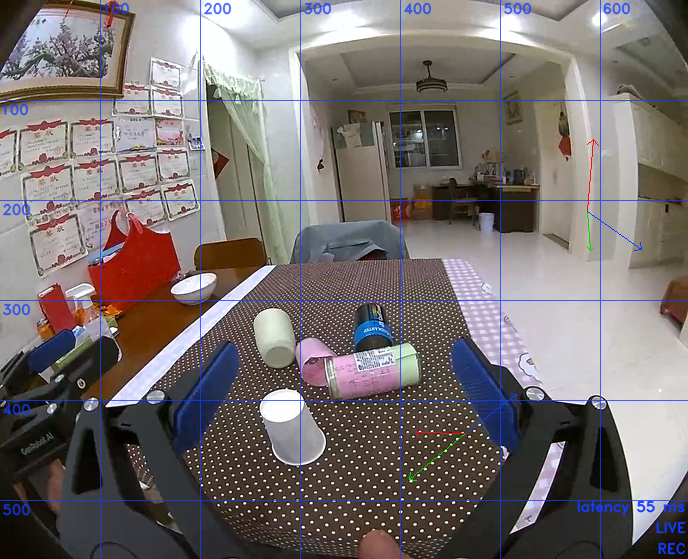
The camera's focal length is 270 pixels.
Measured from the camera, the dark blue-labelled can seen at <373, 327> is 437 millimetres away.
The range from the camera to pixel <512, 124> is 3452 millimetres.
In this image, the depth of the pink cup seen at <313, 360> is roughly 392 millimetres.
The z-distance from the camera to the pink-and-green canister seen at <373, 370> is 346 millimetres.
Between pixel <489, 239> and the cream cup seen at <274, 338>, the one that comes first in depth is the cream cup seen at <274, 338>.
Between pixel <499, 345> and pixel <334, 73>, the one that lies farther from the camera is pixel <334, 73>.
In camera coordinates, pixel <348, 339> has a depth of 519 millimetres.
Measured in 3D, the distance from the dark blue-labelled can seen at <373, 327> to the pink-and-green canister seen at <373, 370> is 100 millimetres.
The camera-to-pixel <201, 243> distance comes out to 1519 millimetres.
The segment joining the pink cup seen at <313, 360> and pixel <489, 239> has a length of 3580 millimetres.
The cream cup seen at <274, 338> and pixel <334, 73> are 4004 millimetres apart.
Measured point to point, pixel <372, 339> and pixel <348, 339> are 114 millimetres apart.
